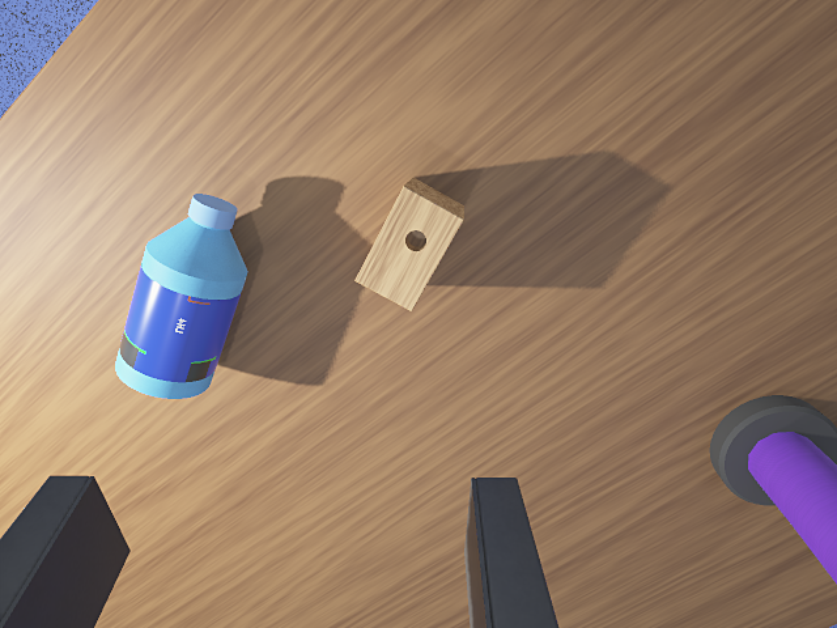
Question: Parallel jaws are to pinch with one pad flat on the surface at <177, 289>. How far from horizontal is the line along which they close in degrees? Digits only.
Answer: 82

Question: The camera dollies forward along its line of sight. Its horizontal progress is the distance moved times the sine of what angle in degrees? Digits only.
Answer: 19

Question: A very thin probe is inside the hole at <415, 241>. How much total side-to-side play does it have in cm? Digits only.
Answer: 1.3

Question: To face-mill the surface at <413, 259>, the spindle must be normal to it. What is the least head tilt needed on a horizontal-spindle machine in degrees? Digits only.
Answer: 90

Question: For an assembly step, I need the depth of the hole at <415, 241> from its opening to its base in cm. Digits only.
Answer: 1.5

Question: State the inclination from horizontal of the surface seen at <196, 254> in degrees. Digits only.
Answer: 40

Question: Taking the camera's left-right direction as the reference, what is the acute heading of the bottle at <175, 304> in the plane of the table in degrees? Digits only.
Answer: 67

